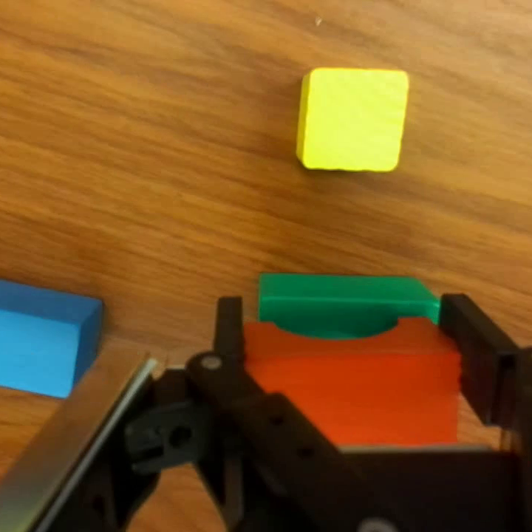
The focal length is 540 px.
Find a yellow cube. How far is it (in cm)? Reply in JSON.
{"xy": [354, 119], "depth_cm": 16.3}
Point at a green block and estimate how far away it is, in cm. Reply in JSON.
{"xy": [344, 288], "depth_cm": 18.5}
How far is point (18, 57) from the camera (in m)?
0.188
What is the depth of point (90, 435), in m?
0.096
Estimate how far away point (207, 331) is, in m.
0.215
